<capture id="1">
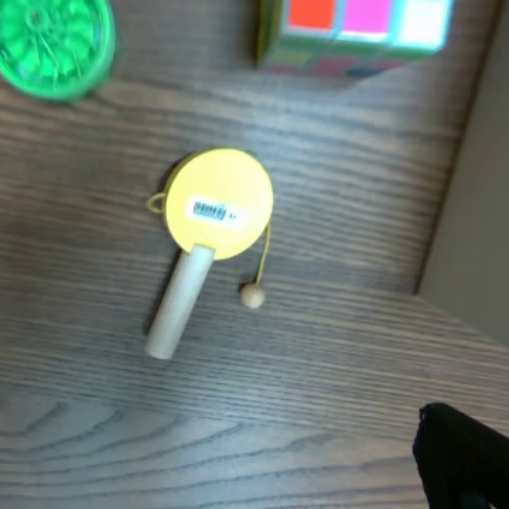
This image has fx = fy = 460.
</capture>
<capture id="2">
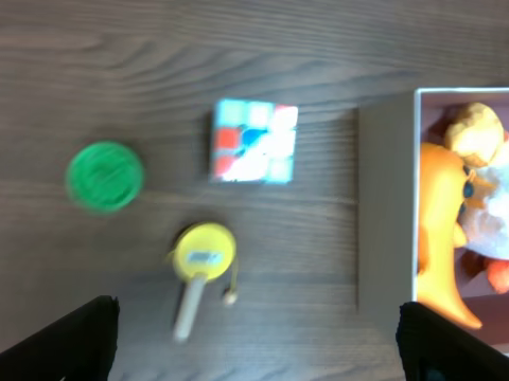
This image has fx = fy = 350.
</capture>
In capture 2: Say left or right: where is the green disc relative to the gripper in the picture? left
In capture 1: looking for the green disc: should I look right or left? left
